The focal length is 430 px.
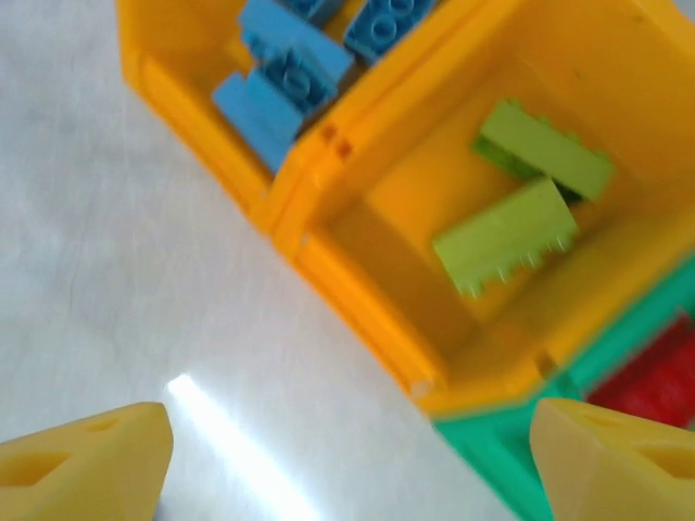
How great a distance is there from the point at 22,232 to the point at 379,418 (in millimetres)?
250

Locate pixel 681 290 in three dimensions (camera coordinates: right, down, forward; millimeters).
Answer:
(124, 10, 154)

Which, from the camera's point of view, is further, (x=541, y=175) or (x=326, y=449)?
(x=326, y=449)

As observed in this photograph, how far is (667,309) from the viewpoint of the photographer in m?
0.154

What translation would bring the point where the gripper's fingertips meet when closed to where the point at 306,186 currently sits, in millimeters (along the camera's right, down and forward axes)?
(-16, -66, 81)

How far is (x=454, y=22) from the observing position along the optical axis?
16.2 cm

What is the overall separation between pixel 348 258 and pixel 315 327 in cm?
6.0

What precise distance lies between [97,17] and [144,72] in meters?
0.089

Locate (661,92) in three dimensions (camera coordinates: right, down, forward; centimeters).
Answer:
(13.0, -6.9, 17.2)

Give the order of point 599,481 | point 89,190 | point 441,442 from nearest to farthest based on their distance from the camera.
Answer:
point 599,481
point 441,442
point 89,190

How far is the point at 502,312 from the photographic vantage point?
225 millimetres

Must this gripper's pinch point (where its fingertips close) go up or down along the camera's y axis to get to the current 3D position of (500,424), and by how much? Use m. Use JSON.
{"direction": "down", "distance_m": 0.032}

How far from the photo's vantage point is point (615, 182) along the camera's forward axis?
0.717ft

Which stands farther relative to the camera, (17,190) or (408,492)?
(17,190)

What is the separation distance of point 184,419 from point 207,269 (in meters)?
0.092

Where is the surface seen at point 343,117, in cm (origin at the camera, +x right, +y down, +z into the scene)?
(0.1, -5.6, 16.7)

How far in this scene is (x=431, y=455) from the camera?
0.795 ft

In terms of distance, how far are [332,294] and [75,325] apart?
0.566ft

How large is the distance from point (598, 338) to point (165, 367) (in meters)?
0.230

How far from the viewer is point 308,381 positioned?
0.818 ft

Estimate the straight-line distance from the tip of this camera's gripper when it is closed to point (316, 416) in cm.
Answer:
16.7

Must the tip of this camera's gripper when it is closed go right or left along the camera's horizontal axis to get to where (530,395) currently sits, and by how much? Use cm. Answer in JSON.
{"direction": "right", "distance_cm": 7.0}

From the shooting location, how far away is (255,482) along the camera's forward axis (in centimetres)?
25.3

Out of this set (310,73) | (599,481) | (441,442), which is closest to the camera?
(599,481)

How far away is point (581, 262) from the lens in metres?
0.196

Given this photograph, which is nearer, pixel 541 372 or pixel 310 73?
pixel 541 372

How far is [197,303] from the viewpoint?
256 mm
